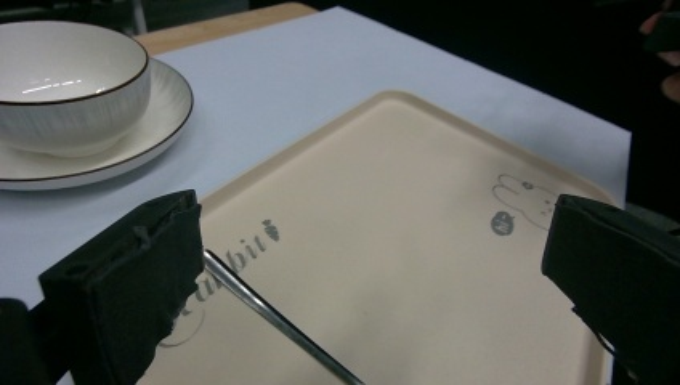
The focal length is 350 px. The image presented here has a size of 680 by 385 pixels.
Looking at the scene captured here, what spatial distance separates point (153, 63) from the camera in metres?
0.322

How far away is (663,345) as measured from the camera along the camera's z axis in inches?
2.41

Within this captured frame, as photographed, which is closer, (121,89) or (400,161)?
(121,89)

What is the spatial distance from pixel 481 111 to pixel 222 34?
0.381 metres

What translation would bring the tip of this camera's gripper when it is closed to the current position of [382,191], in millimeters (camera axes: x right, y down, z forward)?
(27, -9, 184)

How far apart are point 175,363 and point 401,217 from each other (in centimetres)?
18.2

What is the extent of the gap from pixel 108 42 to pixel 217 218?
0.542ft

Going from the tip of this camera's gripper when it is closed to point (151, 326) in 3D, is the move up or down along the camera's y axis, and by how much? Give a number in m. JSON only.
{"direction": "down", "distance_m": 0.018}

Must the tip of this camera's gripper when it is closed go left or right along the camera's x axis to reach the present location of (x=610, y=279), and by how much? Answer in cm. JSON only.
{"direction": "right", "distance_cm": 4.5}

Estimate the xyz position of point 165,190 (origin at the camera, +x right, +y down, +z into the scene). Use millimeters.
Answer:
(-130, -2, 259)

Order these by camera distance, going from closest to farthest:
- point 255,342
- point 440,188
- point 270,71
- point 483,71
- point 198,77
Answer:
point 255,342 < point 440,188 < point 198,77 < point 270,71 < point 483,71

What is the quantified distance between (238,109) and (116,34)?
0.377ft

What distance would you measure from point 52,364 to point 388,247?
0.716 feet

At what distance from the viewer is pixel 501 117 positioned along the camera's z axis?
17.15 inches

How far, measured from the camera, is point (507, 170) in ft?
1.154

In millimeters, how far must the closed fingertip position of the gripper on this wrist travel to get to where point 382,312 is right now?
125

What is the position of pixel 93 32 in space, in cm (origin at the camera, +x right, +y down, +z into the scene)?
(-19.0, -12.3, 26.6)

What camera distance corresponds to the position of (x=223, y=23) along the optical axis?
0.539 m

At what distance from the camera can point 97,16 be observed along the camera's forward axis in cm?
172.6

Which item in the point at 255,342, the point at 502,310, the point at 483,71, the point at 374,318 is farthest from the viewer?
the point at 483,71

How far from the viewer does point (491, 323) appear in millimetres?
225

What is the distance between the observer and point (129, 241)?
6.3cm

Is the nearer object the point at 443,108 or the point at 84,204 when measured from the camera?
the point at 84,204

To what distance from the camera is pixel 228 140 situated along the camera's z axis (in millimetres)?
312

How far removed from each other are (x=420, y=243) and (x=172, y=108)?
0.771 feet

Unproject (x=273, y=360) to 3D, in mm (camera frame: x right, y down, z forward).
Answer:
(-36, 89, 185)

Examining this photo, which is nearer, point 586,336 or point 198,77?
point 586,336
